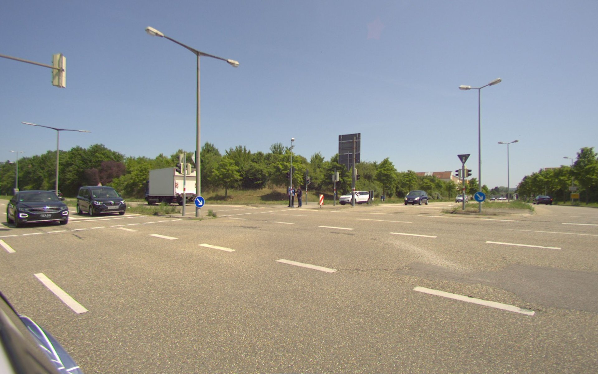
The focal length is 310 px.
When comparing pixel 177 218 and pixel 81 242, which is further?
pixel 177 218

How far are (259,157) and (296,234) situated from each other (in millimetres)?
43288

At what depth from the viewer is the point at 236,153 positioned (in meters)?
54.3

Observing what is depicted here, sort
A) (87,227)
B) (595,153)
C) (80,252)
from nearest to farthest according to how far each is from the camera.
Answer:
1. (80,252)
2. (87,227)
3. (595,153)

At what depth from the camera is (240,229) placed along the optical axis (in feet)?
38.4

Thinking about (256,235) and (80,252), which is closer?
(80,252)

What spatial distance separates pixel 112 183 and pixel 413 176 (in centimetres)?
6174

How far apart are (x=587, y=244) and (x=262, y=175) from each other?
43.7 metres

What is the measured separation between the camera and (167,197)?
2981cm

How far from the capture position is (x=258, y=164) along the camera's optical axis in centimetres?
5016

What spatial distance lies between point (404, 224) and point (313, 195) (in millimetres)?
37700

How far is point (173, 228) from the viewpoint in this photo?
480 inches

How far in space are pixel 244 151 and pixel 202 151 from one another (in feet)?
22.6

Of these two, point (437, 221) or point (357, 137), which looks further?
point (357, 137)

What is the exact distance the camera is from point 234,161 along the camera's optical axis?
174ft

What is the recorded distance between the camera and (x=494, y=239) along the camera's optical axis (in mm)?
8932

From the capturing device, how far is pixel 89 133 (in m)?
40.2

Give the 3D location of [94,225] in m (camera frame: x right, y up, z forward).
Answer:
(-9.09, -1.73, 14.11)

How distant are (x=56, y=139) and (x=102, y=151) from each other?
44.2 metres

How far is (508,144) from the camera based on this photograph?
123 ft

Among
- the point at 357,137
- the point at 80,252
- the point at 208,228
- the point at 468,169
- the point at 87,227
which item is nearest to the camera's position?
the point at 80,252

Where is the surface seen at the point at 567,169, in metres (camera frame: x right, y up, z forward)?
(38.50, 2.23, 43.90)

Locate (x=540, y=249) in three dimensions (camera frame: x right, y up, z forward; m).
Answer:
(5.87, -1.47, 7.41)
